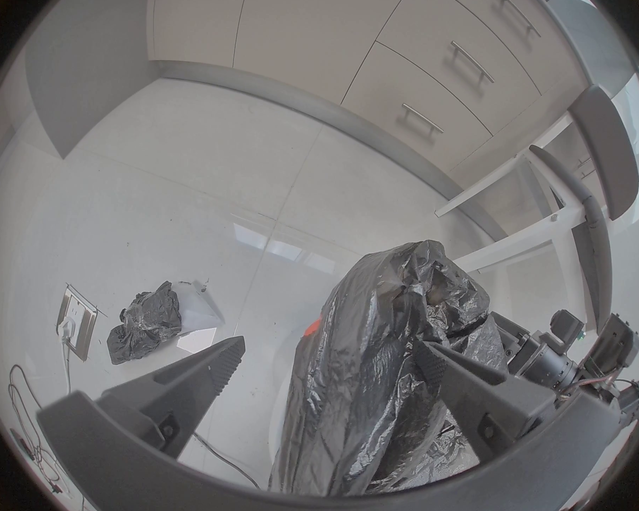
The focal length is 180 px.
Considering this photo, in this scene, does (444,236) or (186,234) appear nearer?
(186,234)

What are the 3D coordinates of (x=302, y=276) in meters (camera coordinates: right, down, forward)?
(-0.035, 0.044, 0.370)

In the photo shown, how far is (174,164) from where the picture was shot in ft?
1.12

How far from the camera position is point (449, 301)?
0.10 meters

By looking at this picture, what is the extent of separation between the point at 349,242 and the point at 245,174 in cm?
30.2

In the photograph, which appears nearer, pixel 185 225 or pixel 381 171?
pixel 185 225

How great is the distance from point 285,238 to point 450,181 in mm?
673

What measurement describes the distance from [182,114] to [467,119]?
86.6 centimetres

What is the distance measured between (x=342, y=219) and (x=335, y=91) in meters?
0.39

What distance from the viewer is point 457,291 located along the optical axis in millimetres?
100

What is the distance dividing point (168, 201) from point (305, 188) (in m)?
0.32

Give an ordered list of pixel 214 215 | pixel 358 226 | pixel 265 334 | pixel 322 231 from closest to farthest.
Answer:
pixel 265 334
pixel 214 215
pixel 322 231
pixel 358 226

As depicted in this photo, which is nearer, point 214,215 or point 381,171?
point 214,215

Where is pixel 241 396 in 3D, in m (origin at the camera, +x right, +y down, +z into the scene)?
(-0.139, 0.248, 0.257)

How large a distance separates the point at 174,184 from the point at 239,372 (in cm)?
41.7

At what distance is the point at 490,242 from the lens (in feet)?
2.56

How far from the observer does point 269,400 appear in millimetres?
270

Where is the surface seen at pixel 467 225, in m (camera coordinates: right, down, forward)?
(0.717, -0.144, 0.714)

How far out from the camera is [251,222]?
0.37 meters

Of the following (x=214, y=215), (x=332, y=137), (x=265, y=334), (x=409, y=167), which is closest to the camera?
(x=265, y=334)

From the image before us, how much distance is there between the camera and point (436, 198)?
67.0cm

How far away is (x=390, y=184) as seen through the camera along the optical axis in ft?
1.89

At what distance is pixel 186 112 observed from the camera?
1.298 ft
